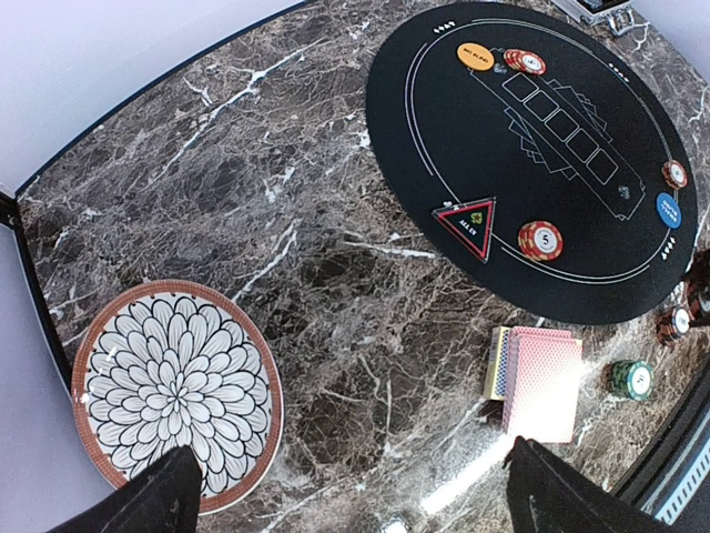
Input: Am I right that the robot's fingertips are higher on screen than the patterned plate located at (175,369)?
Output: no
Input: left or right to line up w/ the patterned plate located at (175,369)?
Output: left
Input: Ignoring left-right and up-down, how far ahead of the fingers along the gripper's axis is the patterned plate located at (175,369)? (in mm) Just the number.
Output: 185
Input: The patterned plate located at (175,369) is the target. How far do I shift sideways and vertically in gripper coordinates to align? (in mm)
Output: 156 to the left, then 123 down
